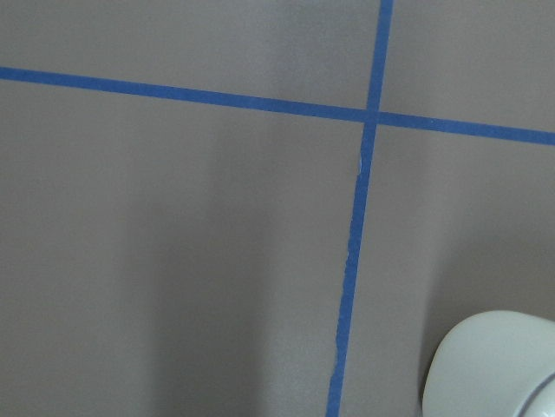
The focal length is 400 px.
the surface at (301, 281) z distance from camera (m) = 0.32
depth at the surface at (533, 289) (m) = 0.31
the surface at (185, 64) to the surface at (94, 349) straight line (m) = 0.24
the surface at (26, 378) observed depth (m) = 0.33
